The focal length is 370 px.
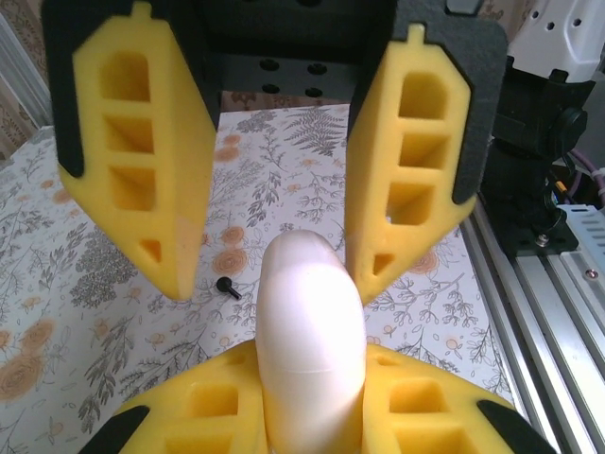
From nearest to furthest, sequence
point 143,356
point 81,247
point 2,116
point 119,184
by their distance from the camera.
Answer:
point 119,184
point 143,356
point 81,247
point 2,116

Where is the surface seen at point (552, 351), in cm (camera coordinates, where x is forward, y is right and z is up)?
(30.5, 20.7, -10.4)

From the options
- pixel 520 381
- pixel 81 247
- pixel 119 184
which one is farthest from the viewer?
pixel 81 247

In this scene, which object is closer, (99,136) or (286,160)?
(99,136)

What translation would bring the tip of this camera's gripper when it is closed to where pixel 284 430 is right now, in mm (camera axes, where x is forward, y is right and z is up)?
(-26, -6, -3)

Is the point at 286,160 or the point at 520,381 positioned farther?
the point at 286,160

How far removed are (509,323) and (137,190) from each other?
338mm

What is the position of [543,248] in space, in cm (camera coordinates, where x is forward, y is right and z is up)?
(36.6, 23.8, -2.1)

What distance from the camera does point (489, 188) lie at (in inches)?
16.48

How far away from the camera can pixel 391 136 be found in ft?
0.265

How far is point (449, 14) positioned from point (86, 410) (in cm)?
37.4

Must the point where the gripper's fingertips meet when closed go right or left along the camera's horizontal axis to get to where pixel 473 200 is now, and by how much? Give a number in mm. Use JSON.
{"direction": "right", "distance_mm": 37}

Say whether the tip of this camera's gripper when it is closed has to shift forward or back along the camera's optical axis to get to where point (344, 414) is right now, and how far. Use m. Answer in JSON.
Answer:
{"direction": "back", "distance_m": 0.027}

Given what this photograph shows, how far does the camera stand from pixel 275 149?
55.8cm

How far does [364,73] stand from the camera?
0.109 metres

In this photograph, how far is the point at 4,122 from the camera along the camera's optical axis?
0.650 metres

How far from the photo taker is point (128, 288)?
398 mm

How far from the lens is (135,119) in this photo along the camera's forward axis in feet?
0.258

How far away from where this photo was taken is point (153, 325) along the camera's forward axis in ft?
1.185

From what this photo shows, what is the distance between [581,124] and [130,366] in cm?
46.5

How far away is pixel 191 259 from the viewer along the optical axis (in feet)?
0.327

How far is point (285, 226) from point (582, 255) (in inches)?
12.27

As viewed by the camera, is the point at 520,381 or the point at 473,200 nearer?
the point at 473,200

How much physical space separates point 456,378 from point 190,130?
0.275 feet

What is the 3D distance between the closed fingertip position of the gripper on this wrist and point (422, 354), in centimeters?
25.0

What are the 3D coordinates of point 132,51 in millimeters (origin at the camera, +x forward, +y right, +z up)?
(75, -36, 36)

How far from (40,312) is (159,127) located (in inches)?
16.29
